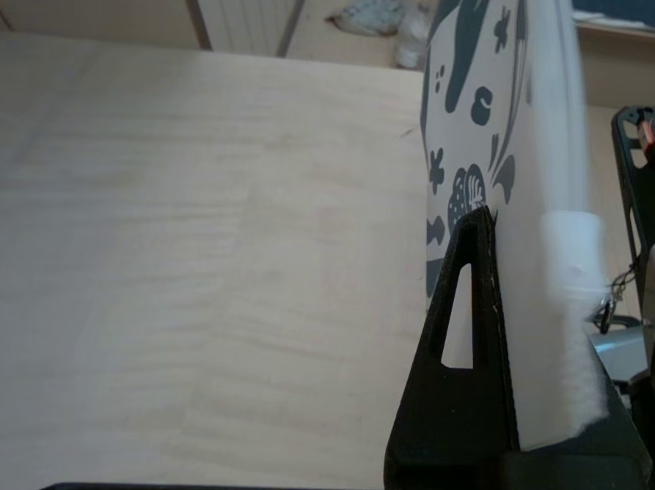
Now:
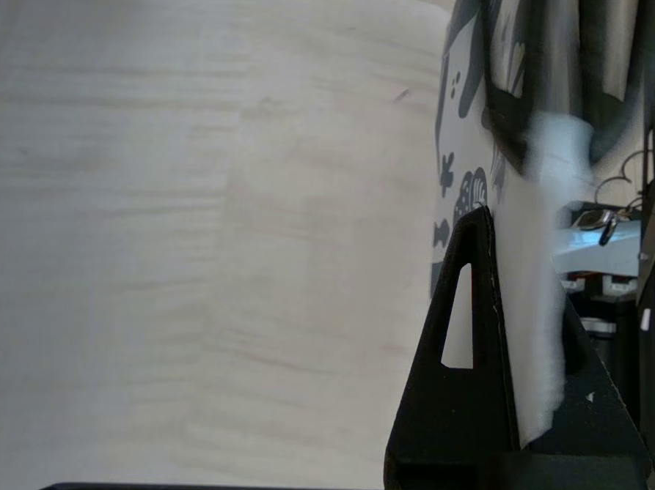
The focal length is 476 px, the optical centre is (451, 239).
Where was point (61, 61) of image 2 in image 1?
[112, 109]
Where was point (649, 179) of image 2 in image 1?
[637, 251]
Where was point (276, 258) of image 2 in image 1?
[289, 256]
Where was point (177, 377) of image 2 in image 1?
[179, 363]
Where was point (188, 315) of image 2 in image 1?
[198, 305]
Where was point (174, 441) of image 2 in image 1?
[167, 429]
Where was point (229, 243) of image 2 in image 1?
[245, 244]
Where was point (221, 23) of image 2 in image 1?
[252, 85]
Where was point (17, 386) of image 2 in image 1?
[6, 373]
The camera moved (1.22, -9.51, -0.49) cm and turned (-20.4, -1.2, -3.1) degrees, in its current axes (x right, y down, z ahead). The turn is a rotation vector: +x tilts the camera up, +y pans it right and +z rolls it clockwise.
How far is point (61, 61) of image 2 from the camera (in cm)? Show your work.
Same point in image 1: (112, 109)
Lens distortion: small
Without the rotation = (112, 109) rotated by (20.4, 1.2, 3.1) degrees = (77, -122)
Disparity in y = -122 - 61 = -183 px
Pixels from centre = -122 - 239 = -361 px
Depth = (focal length * move down - pixels from centre * move ahead) / disparity = (476 * (-9.51) - (-361) * (-0.49)) / (-183) = (-4526.76 - 176.89) / (-183) = -4703.65 / (-183) = 25.7 cm
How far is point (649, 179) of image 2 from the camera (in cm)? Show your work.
Same point in image 1: (637, 251)
Lens distortion: small
Without the rotation = (637, 251) rotated by (20.4, 1.2, 3.1) degrees = (663, 86)
Disparity in y = 86 - 179 = -93 px
Pixels from centre = 86 - 239 = -153 px
Depth = (focal length * move down - pixels from centre * move ahead) / disparity = (476 * (-9.51) - (-153) * (-0.49)) / (-93) = (-4526.76 - 74.97) / (-93) = -4601.73 / (-93) = 49.5 cm
